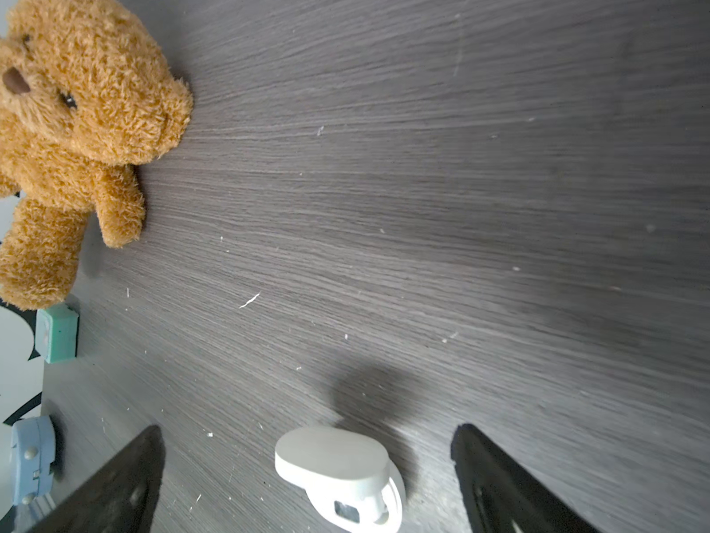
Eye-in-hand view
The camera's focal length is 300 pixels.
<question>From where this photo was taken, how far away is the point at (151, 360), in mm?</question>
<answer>275 mm</answer>
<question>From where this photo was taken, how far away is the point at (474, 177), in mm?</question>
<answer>156 mm</answer>
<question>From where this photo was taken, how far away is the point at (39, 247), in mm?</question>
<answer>270 mm</answer>
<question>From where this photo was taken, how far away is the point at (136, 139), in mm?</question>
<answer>231 mm</answer>
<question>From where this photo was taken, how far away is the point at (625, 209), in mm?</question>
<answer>134 mm</answer>
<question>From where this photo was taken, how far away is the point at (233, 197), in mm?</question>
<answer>228 mm</answer>
